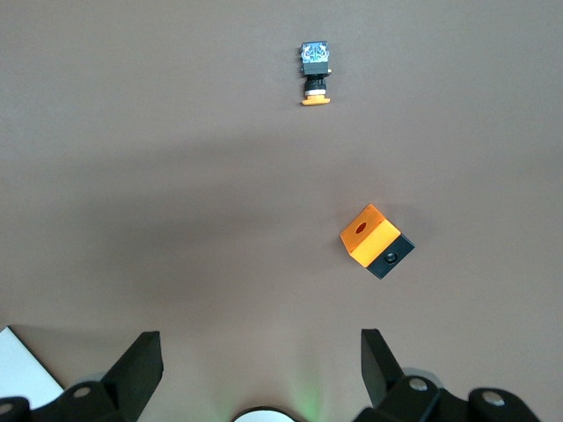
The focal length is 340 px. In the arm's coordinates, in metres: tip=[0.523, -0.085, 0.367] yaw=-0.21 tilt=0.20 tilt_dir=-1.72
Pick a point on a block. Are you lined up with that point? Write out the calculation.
Block: pixel (374, 240)
Where the gripper would land: (270, 177)
Offset right in the picture ≈ 0.144 m
Offset up in the picture ≈ -0.078 m
Picture right, in the arm's axes = (cos(yaw), sin(yaw)) = (cos(-0.21), sin(-0.21)) = (0.978, -0.208)
Picture up, in the arm's axes = (-sin(yaw), cos(yaw)) = (0.208, 0.978)
Move = offset right · picture right + offset up · picture up = 0.144 · (0.978, -0.208) + (-0.078) · (0.208, 0.978) = (0.125, -0.106) m
Target = tip + move = (0.523, -0.085) + (0.125, -0.106) = (0.648, -0.191) m
Length of the move = √(0.125² + (-0.106)²) = 0.164 m
Lined up (within 0.02 m)? 0.164 ≥ 0.02, so no
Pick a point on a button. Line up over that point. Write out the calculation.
Button: pixel (314, 72)
Where the gripper would land: (270, 177)
Offset right in the picture ≈ 0.060 m
Offset up in the picture ≈ 0.145 m
Picture right, in the arm's axes = (cos(yaw), sin(yaw)) = (cos(-0.21), sin(-0.21)) = (0.978, -0.208)
Picture up, in the arm's axes = (-sin(yaw), cos(yaw)) = (0.208, 0.978)
Move = offset right · picture right + offset up · picture up = 0.060 · (0.978, -0.208) + 0.145 · (0.208, 0.978) = (0.089, 0.129) m
Target = tip + move = (0.523, -0.085) + (0.089, 0.129) = (0.612, 0.044) m
Length of the move = √(0.089² + 0.129²) = 0.157 m
Already lined up (within 0.02 m)? 0.157 ≥ 0.02, so no
